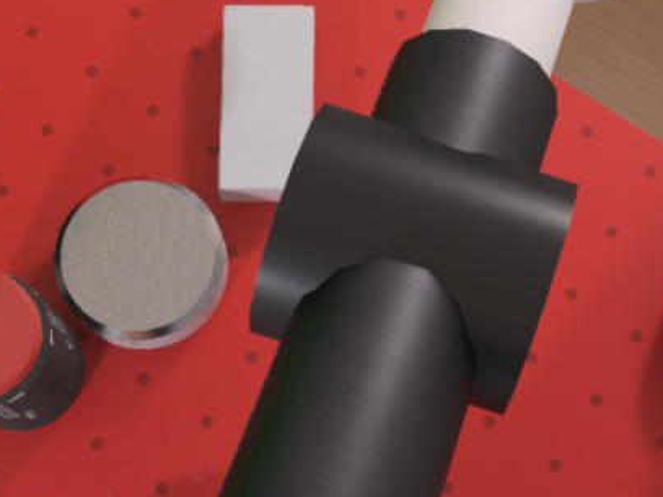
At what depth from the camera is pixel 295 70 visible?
0.819m

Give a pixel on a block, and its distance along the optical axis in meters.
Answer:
[264, 98], 0.816 meters

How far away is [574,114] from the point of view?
2.749ft

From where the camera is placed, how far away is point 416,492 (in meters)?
0.414

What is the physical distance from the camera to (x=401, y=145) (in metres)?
0.462

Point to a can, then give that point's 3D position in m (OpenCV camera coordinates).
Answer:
(140,261), at (-0.095, 0.006, 0.787)

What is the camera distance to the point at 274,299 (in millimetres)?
458

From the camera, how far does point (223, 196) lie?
0.819 m

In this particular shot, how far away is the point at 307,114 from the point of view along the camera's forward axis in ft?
2.669

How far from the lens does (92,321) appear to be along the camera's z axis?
2.568 feet
